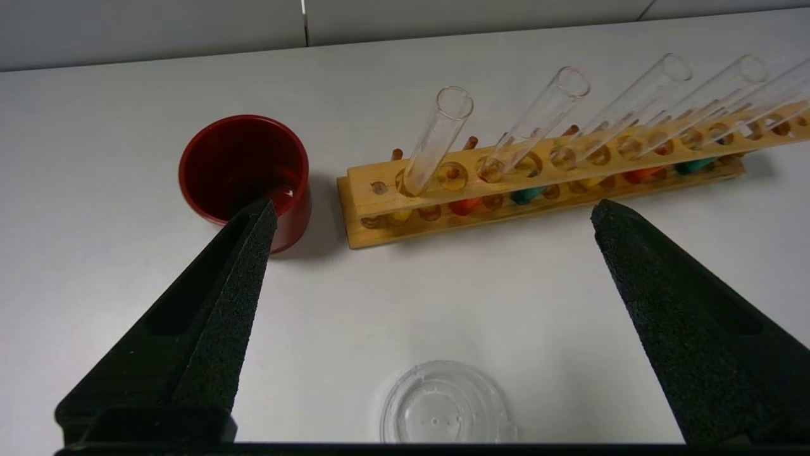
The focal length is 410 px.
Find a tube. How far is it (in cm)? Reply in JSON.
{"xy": [566, 89], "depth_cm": 20.4}
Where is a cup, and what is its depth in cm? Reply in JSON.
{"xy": [243, 162], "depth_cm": 31.6}
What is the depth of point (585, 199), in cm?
38.2
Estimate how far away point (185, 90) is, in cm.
38.2
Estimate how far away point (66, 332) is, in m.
0.304
